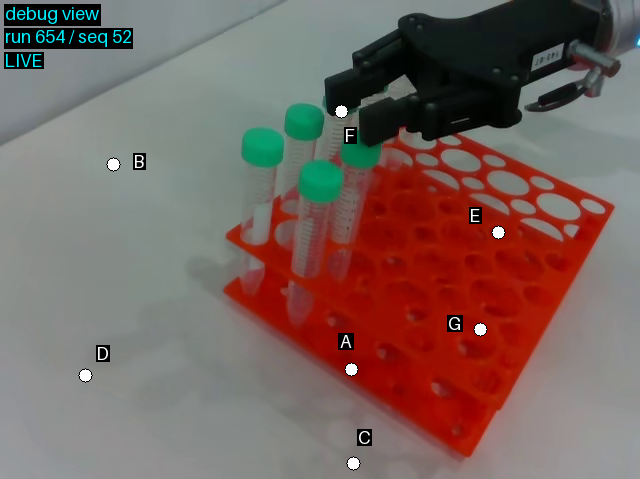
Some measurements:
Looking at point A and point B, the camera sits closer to point A.
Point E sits 383 millimetres from the camera.
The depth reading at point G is 320 millimetres.
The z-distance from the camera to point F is 336 millimetres.
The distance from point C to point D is 142 millimetres.
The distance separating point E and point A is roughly 132 millimetres.
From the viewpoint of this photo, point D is 313 millimetres away.
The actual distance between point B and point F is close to 189 millimetres.
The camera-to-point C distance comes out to 299 millimetres.
